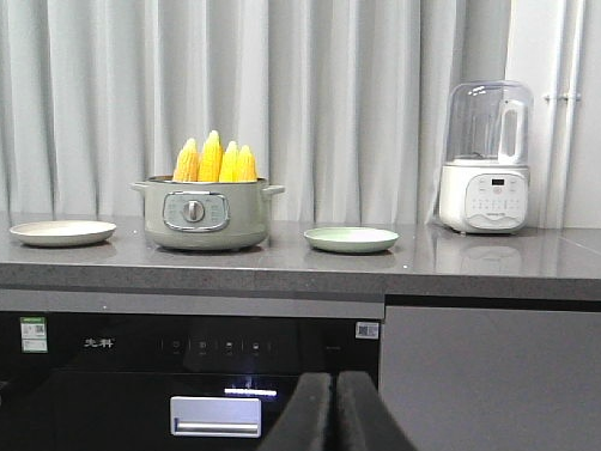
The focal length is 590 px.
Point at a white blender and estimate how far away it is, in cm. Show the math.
Pixel: (484, 178)
Edges: (482, 232), (489, 81)
Span in pixels = sqrt((489 - 482)^2 + (232 - 81)^2) = 151 px
Physical span ≈ 36.1 cm
Distance = focal length * physical span / span in pixels = 590 * 36.1 / 151 = 141.1 cm
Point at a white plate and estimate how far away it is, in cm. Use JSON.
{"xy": [47, 233], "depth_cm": 113.2}
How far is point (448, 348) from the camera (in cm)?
104.7
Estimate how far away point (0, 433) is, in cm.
108.9
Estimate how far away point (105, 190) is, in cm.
163.2
